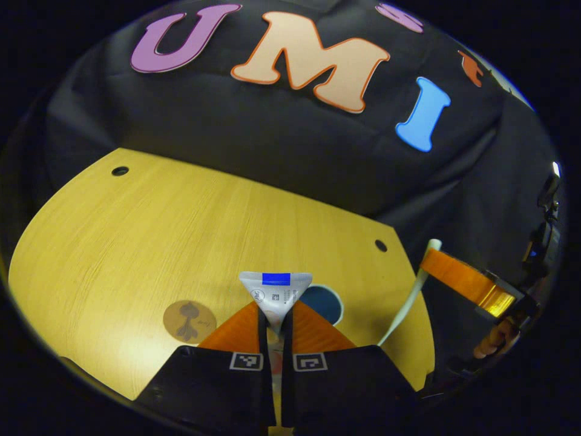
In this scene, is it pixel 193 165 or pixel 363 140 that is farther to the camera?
pixel 193 165

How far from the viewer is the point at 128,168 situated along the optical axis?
412 millimetres

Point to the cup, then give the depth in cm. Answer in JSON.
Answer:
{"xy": [322, 302], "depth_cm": 26.4}

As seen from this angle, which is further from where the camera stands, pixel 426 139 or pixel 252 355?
pixel 426 139

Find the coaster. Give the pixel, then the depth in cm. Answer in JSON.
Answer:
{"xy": [189, 321], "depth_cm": 22.9}

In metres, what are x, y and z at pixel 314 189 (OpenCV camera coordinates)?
(0.077, -0.103, 0.614)

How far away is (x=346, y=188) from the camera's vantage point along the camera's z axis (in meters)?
0.60

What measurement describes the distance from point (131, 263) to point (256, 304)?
281mm

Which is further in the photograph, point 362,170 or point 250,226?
point 362,170

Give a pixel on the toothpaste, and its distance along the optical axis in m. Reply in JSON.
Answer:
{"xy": [275, 293], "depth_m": 0.123}

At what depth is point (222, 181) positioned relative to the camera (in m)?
0.54

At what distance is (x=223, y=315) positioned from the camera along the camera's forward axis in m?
0.26

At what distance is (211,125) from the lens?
1.434 feet

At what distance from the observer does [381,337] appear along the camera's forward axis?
0.32 meters

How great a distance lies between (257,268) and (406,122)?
0.59 m

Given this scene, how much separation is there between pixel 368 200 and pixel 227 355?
66.5 centimetres

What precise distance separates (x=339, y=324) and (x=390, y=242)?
0.44m

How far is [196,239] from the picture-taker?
0.36m

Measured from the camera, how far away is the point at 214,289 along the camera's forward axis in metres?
0.29

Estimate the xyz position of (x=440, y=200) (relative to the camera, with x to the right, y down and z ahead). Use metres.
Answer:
(0.617, -0.085, 0.616)
